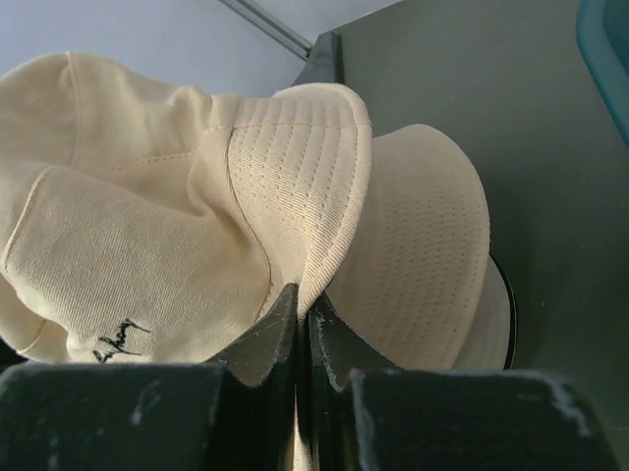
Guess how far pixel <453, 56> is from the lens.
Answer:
~435 mm
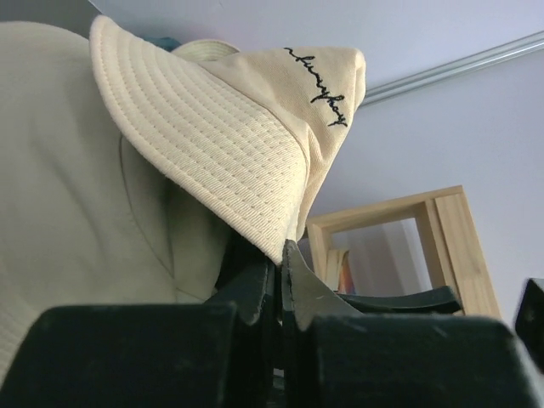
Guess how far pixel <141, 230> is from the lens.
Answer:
~159 mm
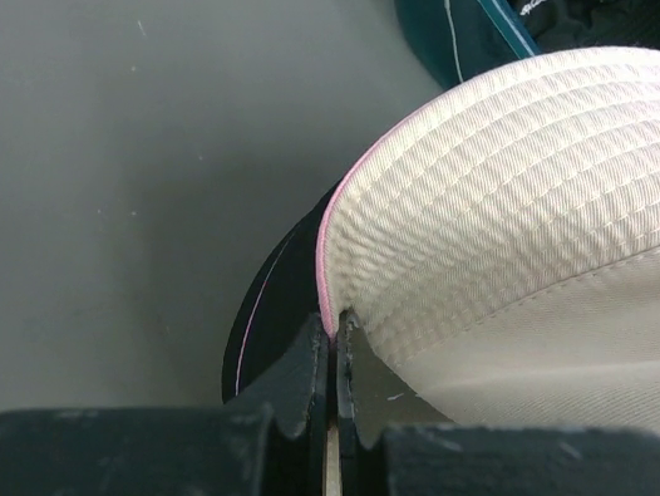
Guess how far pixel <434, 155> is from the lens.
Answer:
~164 mm
